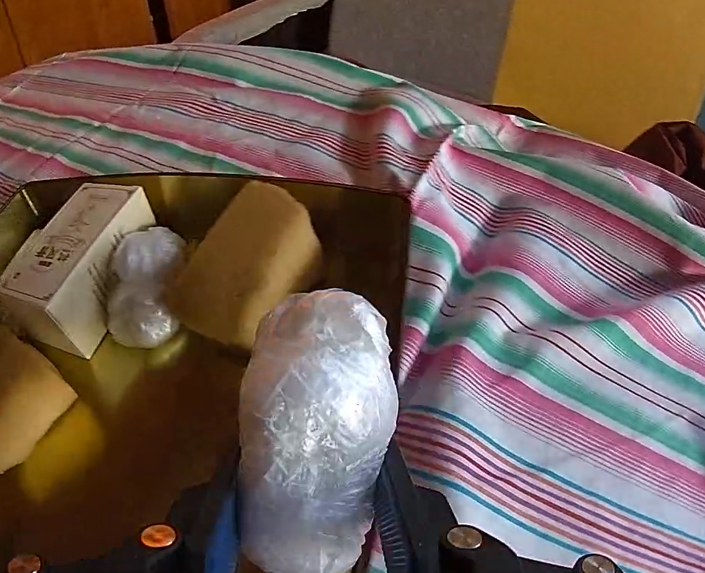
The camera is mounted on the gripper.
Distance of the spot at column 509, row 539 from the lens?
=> Depth: 170 millimetres.
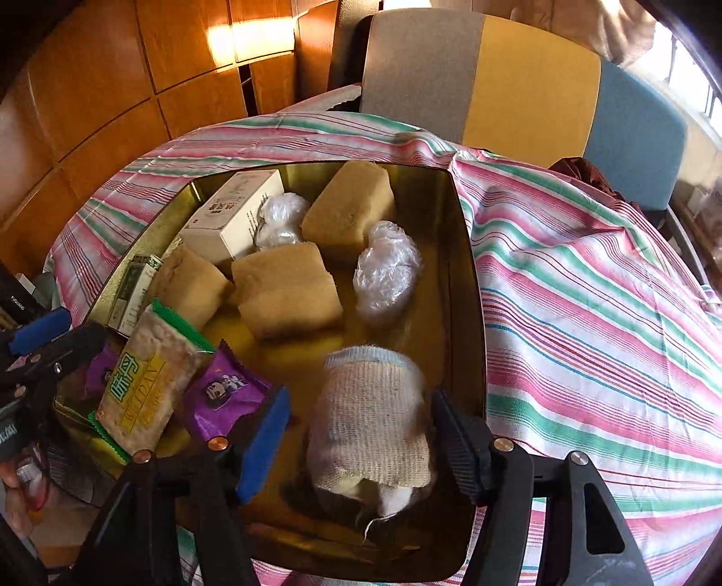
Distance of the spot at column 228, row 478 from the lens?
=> Depth: 62 millimetres.
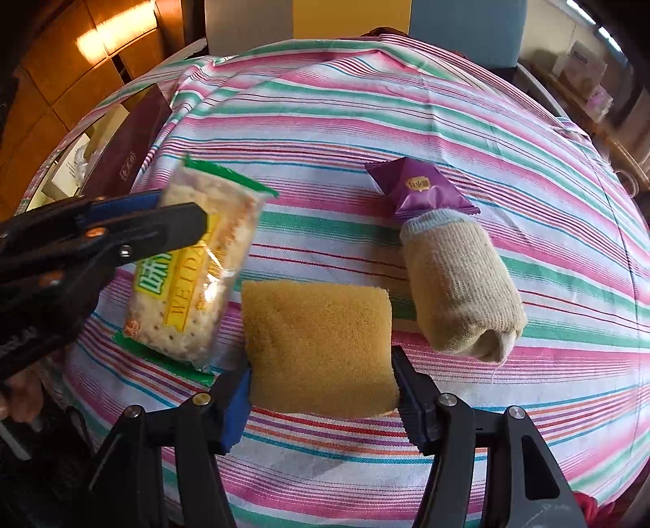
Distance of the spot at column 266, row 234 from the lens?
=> Depth: 149 millimetres.
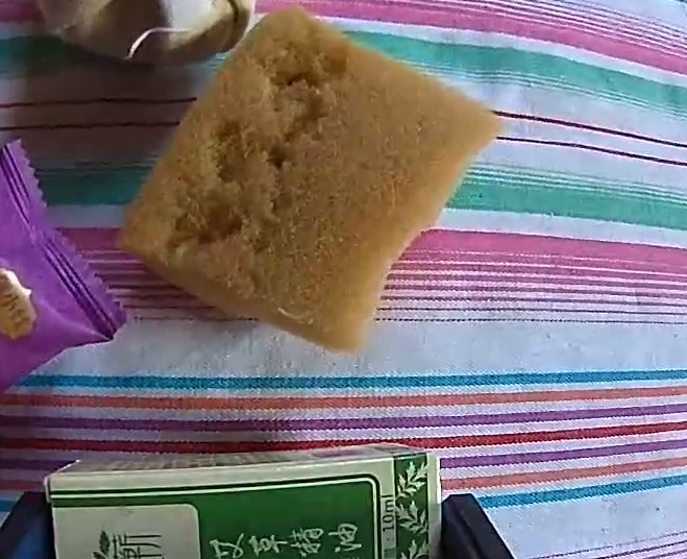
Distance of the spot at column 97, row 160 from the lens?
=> Depth: 155 millimetres.
